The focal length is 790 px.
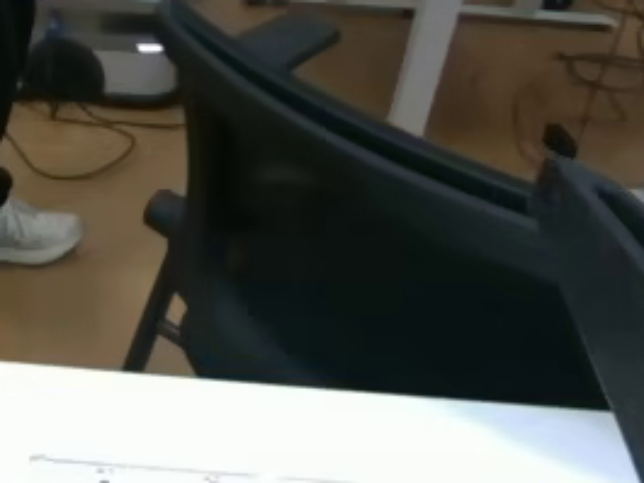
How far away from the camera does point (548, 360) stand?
0.471m

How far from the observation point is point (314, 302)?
0.570 m

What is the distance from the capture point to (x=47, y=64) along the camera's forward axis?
5.651 ft

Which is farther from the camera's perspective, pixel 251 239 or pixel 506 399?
pixel 251 239

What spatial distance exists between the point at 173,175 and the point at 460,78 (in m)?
0.926

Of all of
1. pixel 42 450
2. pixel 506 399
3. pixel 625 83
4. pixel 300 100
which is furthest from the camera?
pixel 625 83

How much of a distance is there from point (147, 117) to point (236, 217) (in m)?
1.311

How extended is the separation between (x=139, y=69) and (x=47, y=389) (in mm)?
1540

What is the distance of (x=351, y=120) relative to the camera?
0.439 metres

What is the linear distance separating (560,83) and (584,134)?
0.823 ft

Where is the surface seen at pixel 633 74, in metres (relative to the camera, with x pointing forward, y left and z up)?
(2.400, -0.849, 0.474)

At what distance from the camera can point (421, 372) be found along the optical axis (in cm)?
53.9

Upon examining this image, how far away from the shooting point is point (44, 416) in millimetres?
349

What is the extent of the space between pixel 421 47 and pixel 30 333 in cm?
89.6

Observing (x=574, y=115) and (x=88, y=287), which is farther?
(x=574, y=115)

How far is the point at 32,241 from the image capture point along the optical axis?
1.362 metres

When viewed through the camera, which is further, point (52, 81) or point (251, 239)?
point (52, 81)

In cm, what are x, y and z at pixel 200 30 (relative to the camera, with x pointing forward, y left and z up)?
(48.6, 7.7, 13.3)

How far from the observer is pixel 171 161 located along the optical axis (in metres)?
1.713

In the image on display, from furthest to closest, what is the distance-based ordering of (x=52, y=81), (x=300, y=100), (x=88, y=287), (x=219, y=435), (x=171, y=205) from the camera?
(x=52, y=81)
(x=88, y=287)
(x=171, y=205)
(x=300, y=100)
(x=219, y=435)

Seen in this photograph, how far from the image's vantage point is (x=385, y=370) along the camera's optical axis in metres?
0.562

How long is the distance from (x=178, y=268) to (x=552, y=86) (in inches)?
70.94

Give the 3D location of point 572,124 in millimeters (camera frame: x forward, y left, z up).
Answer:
(2132, -611, 297)
